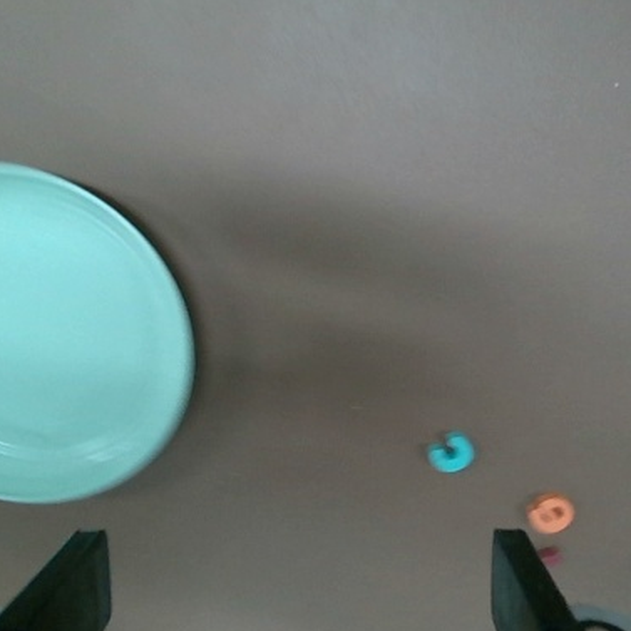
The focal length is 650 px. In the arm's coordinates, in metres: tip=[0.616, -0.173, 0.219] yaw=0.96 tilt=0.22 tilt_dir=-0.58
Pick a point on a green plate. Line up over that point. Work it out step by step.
Green plate: at (9, 337)
Spot straight below the gripper: (322, 289)
Error right in the image ≈ -0.184 m
Error up in the image ≈ -0.024 m
Image right, in the arm's axes = (cos(yaw), sin(yaw)) = (cos(0.96), sin(0.96)) = (0.574, 0.819)
Image up, in the arm's axes = (-sin(yaw), cos(yaw)) = (-0.819, 0.574)
Move = error right × image right + error up × image up = -0.184 × (0.574, 0.819) + (-0.024) × (-0.819, 0.574) = (-0.086, -0.164) m
Goal = tip + move = (0.616, -0.173) + (-0.086, -0.164) = (0.530, -0.337) m
Length of the move = √((-0.086)² + (-0.164)²) = 0.185 m
Already lined up (within 0.02 m)? 0.185 ≥ 0.02, so no
